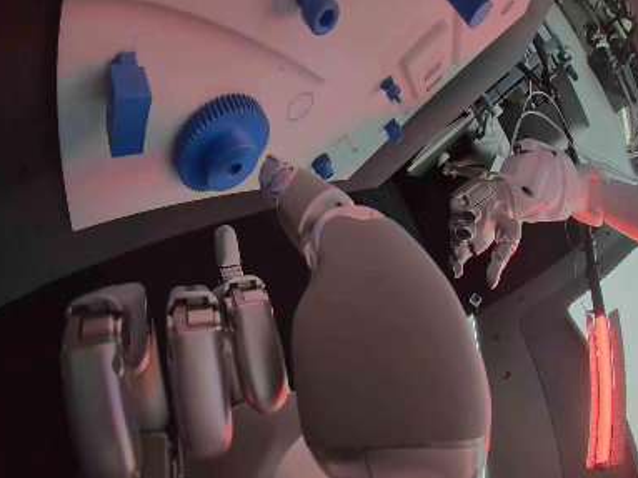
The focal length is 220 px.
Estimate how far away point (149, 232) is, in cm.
16.8
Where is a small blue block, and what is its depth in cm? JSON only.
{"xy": [129, 104], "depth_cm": 5.1}
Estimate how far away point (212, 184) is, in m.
0.125
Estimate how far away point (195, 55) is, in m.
0.074
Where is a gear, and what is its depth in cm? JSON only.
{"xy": [222, 142], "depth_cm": 10.9}
